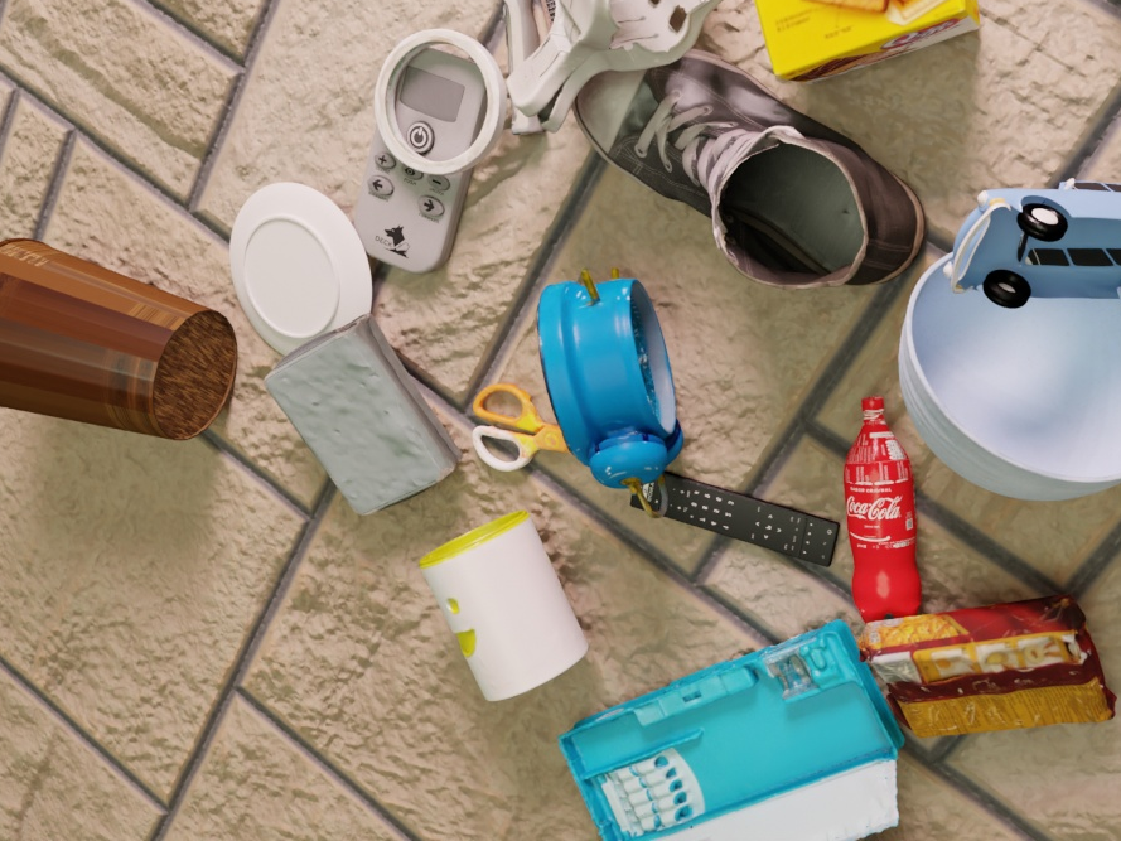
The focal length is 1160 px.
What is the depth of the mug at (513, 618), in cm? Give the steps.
Opposite edges: (470, 530), (546, 682)
Actual span ~ 11.7 cm
Span in pixels = sqrt((546 - 470)**2 + (682 - 530)**2) = 170 px
Distance from the camera = focal length * actual span / span in pixels = 1160 * 11.7 / 170 = 79.8 cm
